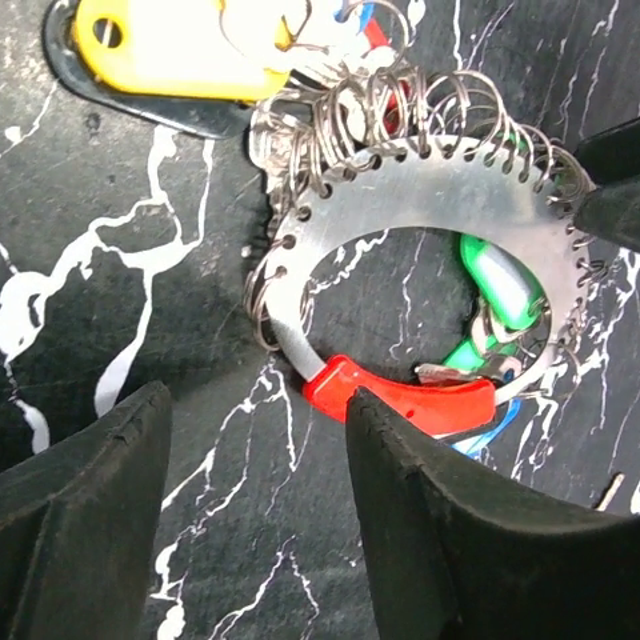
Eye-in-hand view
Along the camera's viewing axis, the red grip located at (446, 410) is 7.6 inches out.
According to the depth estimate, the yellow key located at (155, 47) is 4.6 inches from the camera.
